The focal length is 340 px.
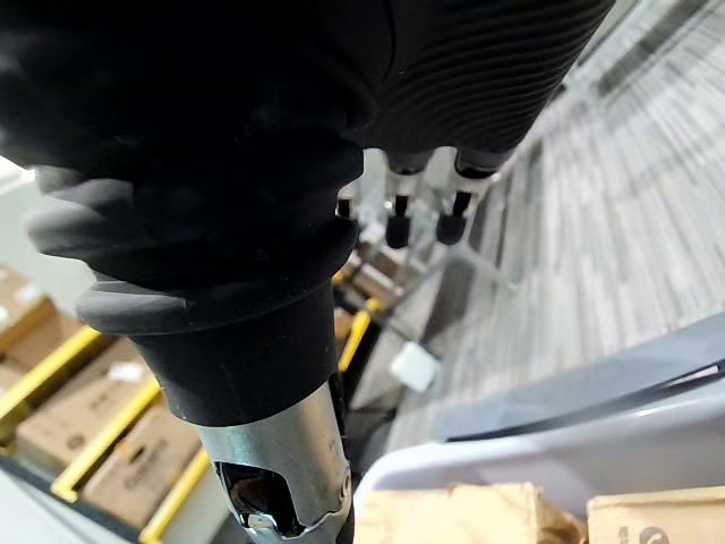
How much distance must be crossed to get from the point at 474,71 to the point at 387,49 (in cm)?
2.4

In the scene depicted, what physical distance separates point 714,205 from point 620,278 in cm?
24.9

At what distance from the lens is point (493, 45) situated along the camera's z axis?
0.066 metres

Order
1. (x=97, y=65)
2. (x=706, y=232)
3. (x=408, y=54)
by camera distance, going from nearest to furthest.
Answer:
(x=97, y=65)
(x=408, y=54)
(x=706, y=232)

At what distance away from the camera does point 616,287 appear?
0.887 metres

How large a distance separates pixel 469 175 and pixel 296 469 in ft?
0.400

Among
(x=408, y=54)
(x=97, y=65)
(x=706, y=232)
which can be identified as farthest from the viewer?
(x=706, y=232)

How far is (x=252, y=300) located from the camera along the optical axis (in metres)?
0.062

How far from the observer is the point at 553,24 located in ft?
0.221

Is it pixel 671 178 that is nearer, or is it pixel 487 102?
pixel 487 102

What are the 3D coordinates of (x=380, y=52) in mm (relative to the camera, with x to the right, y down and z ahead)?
(5, -39, 58)

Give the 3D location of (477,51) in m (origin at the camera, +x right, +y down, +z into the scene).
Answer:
(0.024, -0.046, 0.067)

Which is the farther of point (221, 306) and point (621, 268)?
point (621, 268)

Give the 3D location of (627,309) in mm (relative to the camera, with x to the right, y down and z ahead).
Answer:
(665, 58, 828)

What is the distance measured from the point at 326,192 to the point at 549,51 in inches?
2.16

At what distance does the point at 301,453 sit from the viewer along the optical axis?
8.7cm

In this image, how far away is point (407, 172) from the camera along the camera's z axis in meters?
0.133

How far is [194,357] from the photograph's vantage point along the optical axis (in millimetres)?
70

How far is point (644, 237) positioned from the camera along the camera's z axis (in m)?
0.906

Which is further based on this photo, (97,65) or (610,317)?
(610,317)

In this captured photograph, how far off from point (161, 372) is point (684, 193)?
1238 mm

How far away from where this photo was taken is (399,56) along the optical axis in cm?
6.6

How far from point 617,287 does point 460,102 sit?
1041 millimetres
